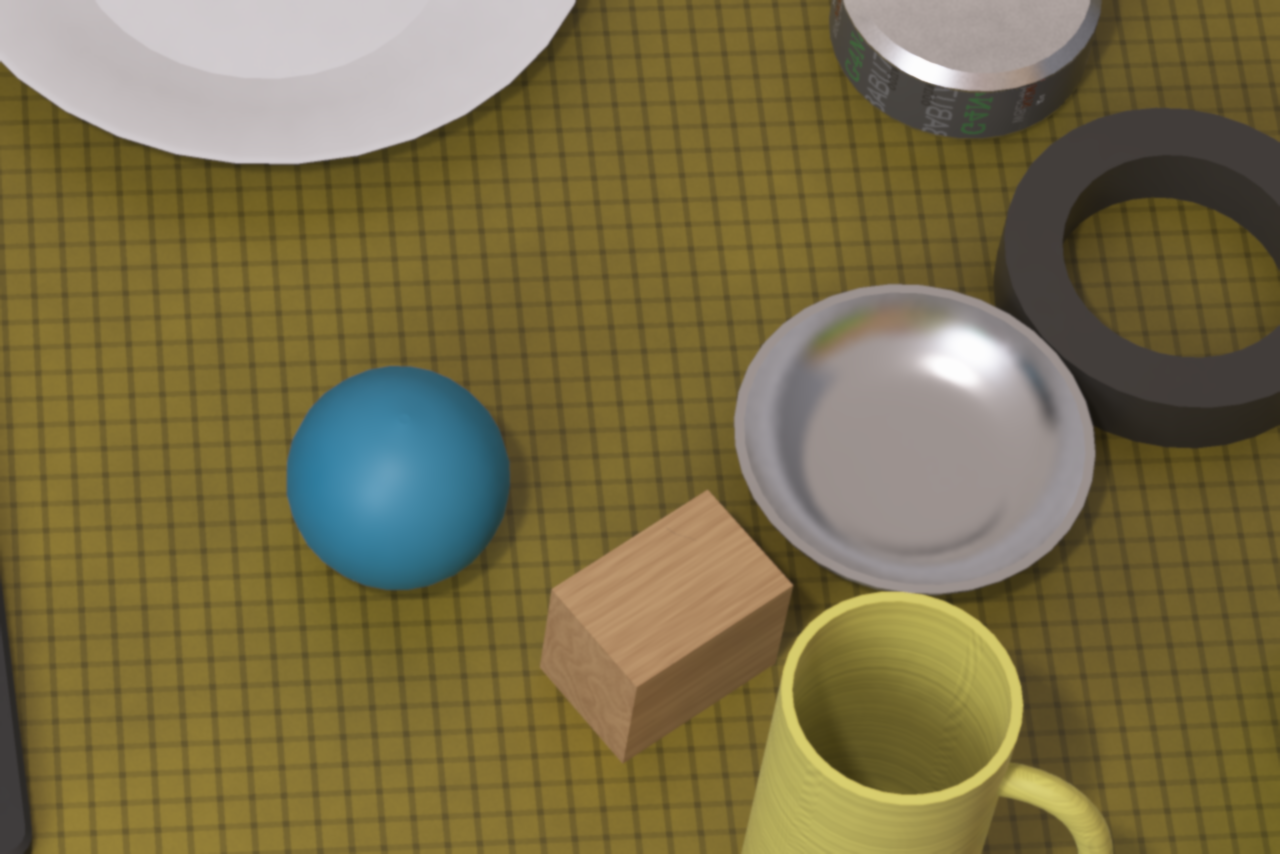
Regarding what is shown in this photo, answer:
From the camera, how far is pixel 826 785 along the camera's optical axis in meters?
1.489

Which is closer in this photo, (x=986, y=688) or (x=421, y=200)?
(x=986, y=688)

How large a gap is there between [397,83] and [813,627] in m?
0.296

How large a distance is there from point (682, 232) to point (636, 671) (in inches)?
7.58

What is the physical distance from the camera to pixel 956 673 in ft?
5.043

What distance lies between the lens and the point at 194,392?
1.667m

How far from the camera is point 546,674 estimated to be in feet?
5.334

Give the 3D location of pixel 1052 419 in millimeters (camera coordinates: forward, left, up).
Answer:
(1673, -127, 2)

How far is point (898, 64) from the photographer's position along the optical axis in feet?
5.637

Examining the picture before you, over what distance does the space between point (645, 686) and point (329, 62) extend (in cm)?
26.6

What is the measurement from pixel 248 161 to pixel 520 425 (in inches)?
4.67

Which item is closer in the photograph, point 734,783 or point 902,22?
point 734,783

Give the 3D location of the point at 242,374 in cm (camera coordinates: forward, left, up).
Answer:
(167.2, 12.2, 1.6)

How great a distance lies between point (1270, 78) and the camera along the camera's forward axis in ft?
5.800

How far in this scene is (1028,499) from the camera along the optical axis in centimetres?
166.5

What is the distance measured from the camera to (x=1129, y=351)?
5.504ft

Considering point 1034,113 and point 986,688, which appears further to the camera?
point 1034,113
